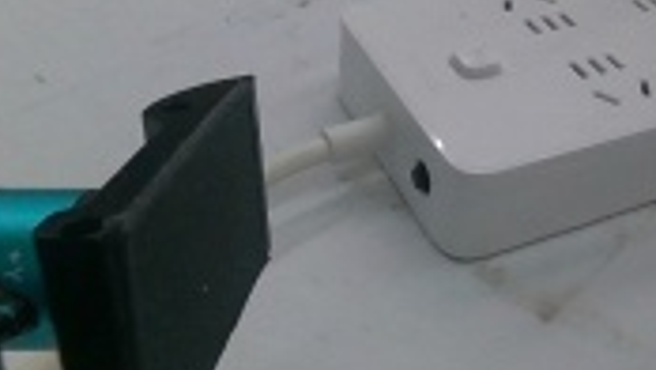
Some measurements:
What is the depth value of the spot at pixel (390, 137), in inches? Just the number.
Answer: 9
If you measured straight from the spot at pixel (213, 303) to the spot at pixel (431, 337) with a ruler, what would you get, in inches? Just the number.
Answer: 4
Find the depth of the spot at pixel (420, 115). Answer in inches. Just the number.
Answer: 8
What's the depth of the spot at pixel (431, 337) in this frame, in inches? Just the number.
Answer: 8
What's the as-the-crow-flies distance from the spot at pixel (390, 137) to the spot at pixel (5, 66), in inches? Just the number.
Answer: 5
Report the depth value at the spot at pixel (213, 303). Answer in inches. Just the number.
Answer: 4
